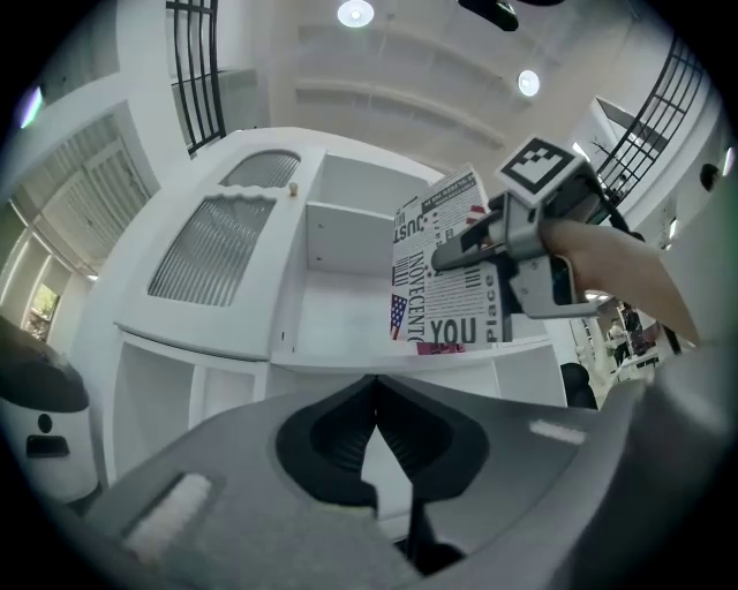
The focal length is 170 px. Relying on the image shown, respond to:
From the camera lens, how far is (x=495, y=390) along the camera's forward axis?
0.52 m

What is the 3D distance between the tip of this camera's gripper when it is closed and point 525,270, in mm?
148

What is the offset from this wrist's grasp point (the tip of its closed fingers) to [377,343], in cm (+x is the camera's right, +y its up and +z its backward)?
(1.0, -9.6, -38.3)

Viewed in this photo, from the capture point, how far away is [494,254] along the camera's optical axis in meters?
0.14

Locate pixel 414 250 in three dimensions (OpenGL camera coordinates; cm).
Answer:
(7.0, 6.8, -27.3)

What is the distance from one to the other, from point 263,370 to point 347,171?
0.65 m

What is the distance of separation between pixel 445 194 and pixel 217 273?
0.37 meters

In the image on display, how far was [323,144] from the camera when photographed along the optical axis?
1.24 meters

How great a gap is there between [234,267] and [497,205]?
1.133ft

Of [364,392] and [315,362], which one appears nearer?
[364,392]

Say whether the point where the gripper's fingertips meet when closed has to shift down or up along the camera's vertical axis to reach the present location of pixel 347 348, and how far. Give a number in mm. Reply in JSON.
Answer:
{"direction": "down", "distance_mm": 101}

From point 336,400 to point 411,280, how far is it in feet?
0.72

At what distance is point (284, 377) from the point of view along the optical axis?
0.27 m

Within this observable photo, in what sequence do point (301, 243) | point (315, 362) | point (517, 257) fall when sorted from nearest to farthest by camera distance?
point (517, 257)
point (315, 362)
point (301, 243)

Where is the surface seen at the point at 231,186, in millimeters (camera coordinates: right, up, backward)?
(-328, 250, -304)

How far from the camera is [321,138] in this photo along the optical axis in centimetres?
133.2

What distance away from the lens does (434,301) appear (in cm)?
22.4

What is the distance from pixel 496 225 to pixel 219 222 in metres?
0.43

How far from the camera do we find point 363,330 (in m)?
0.50

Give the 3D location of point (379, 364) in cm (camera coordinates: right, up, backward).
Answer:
(1.2, -10.0, -23.1)

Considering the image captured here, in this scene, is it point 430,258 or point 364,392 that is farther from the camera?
point 430,258

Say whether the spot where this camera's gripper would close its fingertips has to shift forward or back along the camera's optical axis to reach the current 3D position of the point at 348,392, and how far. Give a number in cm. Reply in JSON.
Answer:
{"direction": "back", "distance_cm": 2.7}

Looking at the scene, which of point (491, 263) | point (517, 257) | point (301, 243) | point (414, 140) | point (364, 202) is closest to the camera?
point (517, 257)

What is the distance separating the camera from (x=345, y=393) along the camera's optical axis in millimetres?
81

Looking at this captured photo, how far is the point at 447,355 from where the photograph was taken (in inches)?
10.49

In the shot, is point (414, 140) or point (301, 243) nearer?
point (301, 243)

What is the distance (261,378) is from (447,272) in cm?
26.7
